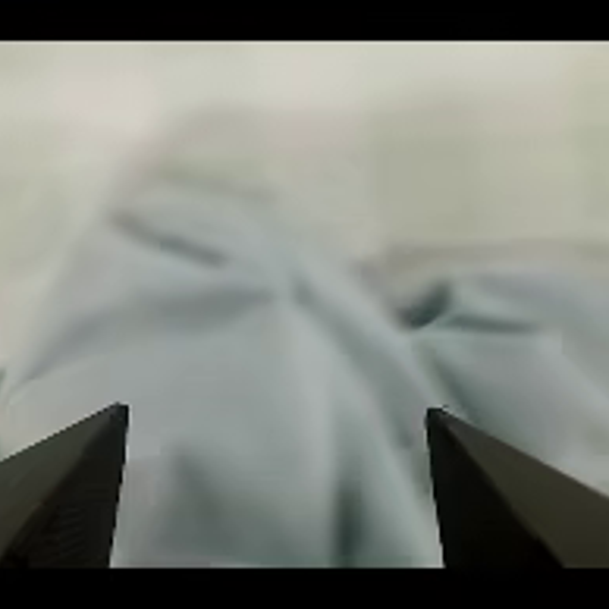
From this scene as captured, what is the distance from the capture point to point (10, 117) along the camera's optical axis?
0.923 ft

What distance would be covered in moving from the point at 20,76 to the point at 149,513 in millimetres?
176

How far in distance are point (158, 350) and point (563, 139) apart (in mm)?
174

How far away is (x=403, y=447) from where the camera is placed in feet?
0.984

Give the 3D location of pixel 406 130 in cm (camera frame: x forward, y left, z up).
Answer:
(28.4, -3.8, 6.5)

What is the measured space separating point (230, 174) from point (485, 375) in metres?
0.126

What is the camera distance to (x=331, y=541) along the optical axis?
0.994 feet

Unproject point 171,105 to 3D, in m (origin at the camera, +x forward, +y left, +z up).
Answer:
(0.282, 0.050, 0.075)

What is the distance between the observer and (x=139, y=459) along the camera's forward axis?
30.0 centimetres

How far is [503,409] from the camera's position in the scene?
30.0 cm

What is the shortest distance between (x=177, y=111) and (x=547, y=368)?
6.86 inches

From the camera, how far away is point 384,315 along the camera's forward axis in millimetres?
293

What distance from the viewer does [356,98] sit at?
0.282m

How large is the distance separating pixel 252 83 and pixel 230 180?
0.120ft

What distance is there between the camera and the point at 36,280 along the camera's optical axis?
29.1 centimetres

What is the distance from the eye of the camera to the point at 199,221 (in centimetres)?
28.7

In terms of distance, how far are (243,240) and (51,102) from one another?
0.088 metres

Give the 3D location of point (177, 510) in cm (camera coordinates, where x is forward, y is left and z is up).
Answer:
(30.3, 5.1, -8.3)
